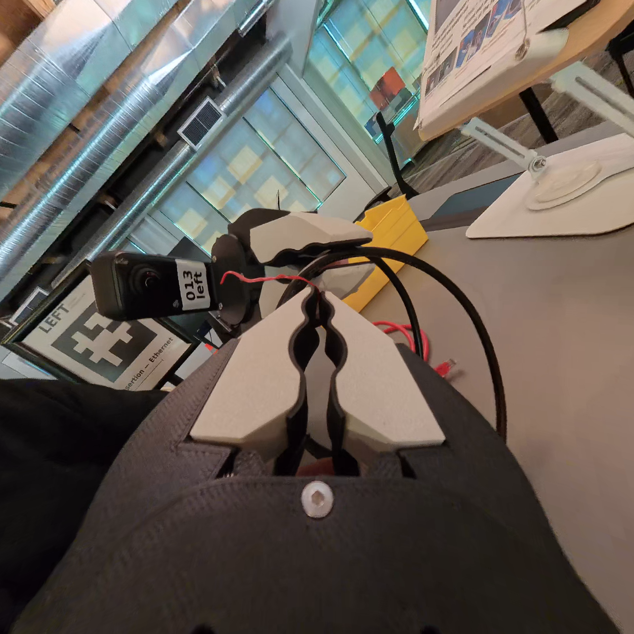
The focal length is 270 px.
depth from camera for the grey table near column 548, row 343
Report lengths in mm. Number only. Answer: 223
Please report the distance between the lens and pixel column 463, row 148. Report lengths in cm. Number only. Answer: 337.1
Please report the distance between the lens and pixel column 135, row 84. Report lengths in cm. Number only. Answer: 258.6
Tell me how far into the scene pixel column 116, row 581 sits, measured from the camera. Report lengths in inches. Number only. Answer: 1.6
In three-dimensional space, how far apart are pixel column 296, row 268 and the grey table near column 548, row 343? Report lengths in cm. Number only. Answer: 21.9
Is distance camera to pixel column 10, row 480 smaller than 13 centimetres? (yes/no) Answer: no
